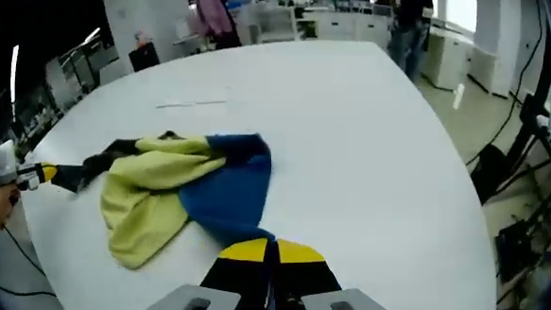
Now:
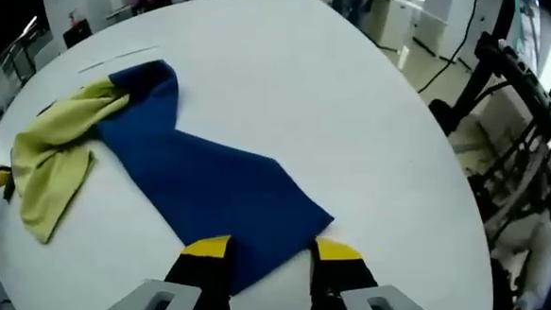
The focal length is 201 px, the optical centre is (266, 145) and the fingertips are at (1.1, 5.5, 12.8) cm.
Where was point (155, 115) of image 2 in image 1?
[249, 185]
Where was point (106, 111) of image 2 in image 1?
[203, 170]
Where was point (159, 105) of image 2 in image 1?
[253, 176]
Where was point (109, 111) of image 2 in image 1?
[206, 171]
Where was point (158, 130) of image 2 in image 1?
[251, 201]
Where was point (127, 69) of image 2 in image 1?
[225, 136]
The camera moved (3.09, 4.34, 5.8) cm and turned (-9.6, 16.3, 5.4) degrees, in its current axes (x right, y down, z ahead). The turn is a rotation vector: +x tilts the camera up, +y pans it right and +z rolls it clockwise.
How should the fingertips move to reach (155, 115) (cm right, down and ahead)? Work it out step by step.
In image 1: (249, 185)
Lens distortion: too large to triangulate
Depth ~ 19.1 cm
Right of the camera ~ -12.0 cm
Down from the camera ~ -3.3 cm
From the fingertips = (right, down, depth) - fingertips = (-12.0, -3.3, 19.1) - (1.1, 5.5, 12.8) = (-13.1, -8.8, 6.3) cm
If I closed now, would that point be between the fingertips? no
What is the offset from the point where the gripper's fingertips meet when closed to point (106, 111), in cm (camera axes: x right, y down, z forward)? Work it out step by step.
In image 1: (203, 170)
Lens distortion: too large to triangulate
Depth ~ 18.6 cm
Right of the camera ~ -19.7 cm
Down from the camera ~ -4.3 cm
From the fingertips = (right, down, depth) - fingertips = (-19.7, -4.3, 18.6) - (1.1, 5.5, 12.8) = (-20.8, -9.8, 5.8) cm
If I closed now, would that point be between the fingertips? no
